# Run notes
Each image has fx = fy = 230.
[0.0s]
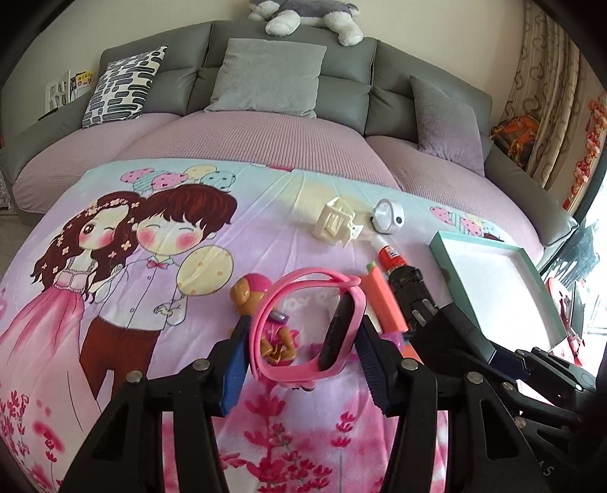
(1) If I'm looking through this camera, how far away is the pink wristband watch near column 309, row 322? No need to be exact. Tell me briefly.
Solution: Roughly 21 centimeters.
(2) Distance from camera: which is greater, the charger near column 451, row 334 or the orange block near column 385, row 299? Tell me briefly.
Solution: Farther: the orange block
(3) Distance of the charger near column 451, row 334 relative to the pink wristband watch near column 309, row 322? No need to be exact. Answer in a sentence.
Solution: I'd say 13 centimeters.
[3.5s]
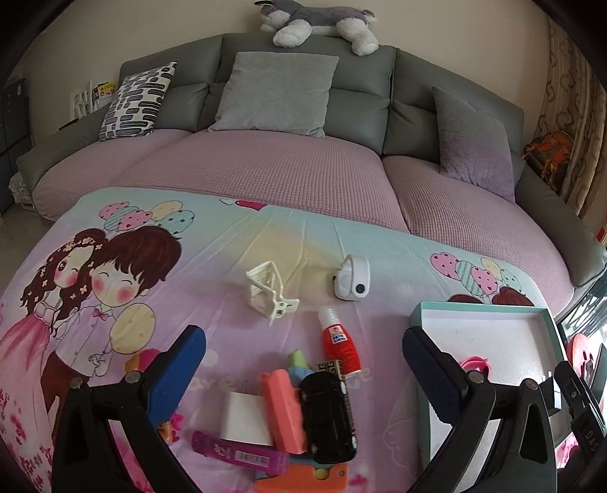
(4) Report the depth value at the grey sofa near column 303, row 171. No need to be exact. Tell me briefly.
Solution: Roughly 49 centimeters.
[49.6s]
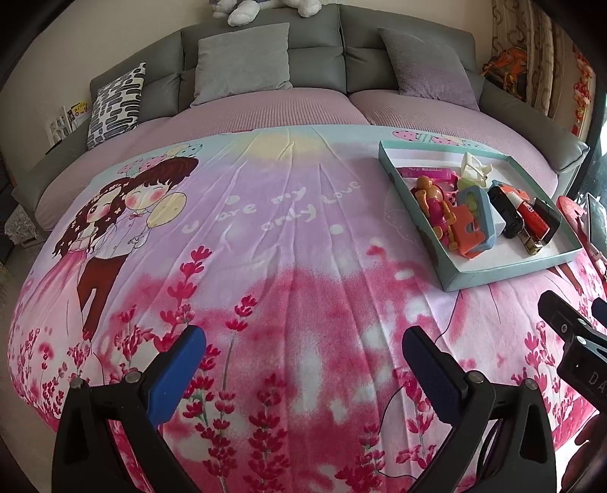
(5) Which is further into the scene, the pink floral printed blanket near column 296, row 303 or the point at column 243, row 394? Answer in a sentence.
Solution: That would be the pink floral printed blanket near column 296, row 303.
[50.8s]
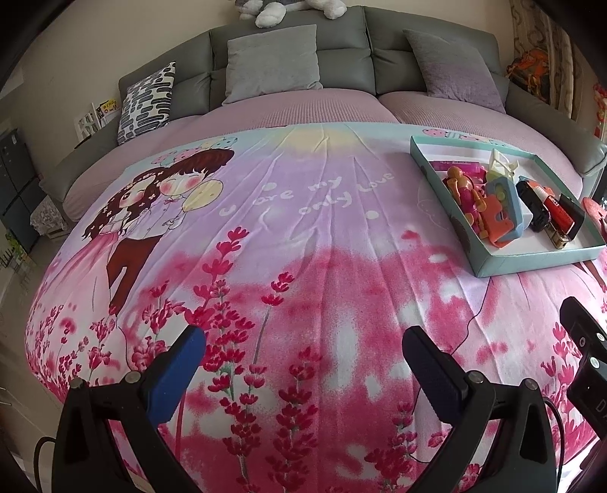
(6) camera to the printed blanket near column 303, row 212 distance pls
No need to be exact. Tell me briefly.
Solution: 24 centimeters, roughly.
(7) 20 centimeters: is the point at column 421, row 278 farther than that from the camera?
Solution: nope
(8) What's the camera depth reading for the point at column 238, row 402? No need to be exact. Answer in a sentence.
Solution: It's 12 centimeters away.
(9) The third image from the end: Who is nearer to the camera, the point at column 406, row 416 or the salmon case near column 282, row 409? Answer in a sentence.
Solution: The salmon case near column 282, row 409 is closest.
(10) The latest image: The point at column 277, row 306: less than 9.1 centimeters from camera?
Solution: nope
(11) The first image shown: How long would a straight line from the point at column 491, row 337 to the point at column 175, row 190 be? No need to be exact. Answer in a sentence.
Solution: That's roughly 50 centimeters.
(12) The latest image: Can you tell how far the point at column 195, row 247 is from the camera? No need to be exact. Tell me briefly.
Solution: 23 centimeters, roughly.
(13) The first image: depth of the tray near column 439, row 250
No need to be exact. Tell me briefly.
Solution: 29 centimeters from the camera.
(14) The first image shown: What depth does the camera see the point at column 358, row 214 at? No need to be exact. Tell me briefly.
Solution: Depth: 34 centimeters.
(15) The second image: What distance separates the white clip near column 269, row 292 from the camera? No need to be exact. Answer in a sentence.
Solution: That's 20 centimeters.
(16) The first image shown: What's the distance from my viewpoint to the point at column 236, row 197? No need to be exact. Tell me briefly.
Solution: Maybe 32 centimeters.
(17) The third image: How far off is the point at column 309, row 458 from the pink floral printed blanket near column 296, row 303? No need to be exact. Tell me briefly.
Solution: Straight line: 11 centimeters.
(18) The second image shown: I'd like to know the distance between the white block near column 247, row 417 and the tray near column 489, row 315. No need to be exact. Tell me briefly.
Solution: About 31 centimeters.
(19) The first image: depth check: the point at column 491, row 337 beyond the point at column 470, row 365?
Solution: yep
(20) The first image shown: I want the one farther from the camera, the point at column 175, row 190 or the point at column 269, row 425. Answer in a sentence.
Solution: The point at column 175, row 190 lies farther out.
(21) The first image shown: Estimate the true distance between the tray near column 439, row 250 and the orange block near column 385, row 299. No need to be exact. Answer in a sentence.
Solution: I get 16 centimeters.
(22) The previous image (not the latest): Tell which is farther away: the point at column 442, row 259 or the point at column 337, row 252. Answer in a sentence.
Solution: The point at column 337, row 252, it's more distant.
